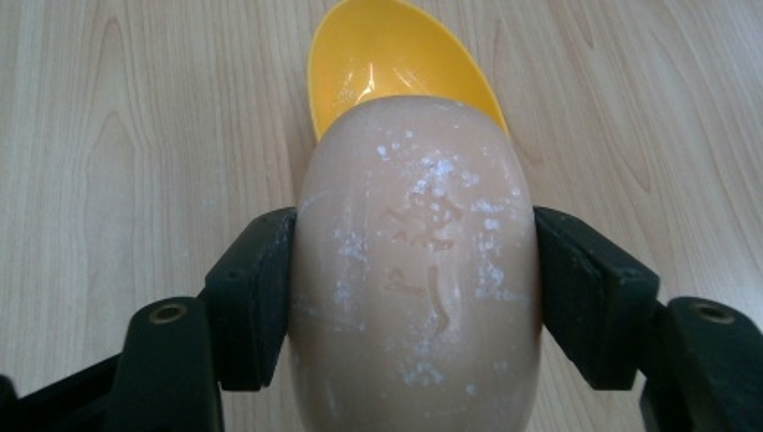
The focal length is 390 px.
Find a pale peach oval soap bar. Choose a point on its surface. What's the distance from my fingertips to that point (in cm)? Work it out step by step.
Where the fingertips would meet: at (411, 245), depth ≈ 11.2 cm
Pale peach oval soap bar: at (414, 319), depth ≈ 6.8 cm
Ahead = object depth − fingertip depth = 6.8 − 11.2 = -4.4 cm
Right of the fingertips ≈ -0.3 cm
Down from the fingertips ≈ 0.9 cm
Straight-line distance = √(ahead² + right² + down²) = √((-4.4)² + (-0.3)² + 0.9²) = 4.5 cm
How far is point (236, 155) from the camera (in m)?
0.20
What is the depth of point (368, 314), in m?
0.07
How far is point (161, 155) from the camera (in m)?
0.20
